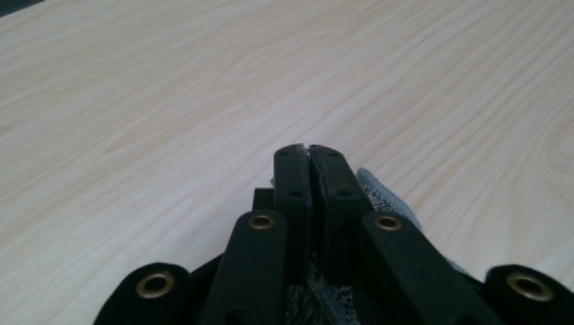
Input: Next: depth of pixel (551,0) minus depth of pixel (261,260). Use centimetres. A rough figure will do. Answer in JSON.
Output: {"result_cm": 20}
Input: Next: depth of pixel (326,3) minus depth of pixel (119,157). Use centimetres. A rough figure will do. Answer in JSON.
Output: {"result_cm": 7}
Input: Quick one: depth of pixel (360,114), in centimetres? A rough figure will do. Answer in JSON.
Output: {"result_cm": 21}
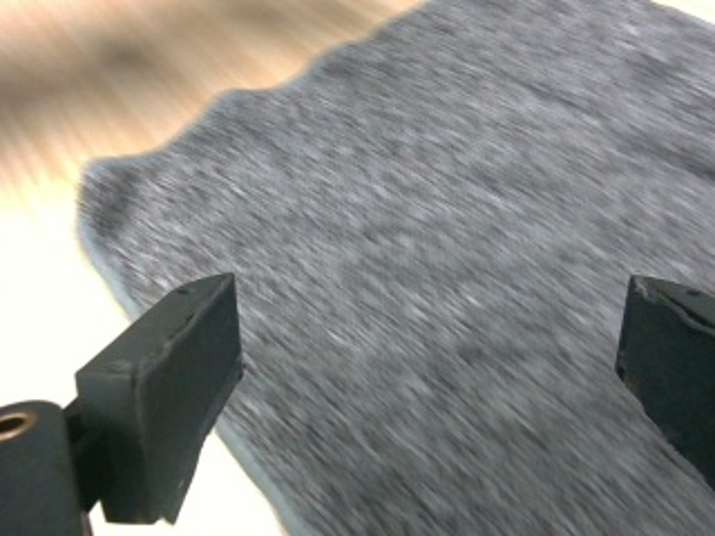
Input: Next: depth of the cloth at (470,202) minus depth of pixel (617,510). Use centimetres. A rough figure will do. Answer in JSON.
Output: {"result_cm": 5}
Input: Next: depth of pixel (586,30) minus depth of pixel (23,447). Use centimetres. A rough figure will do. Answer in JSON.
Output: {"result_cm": 16}
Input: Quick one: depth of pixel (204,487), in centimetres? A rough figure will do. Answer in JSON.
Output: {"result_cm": 13}
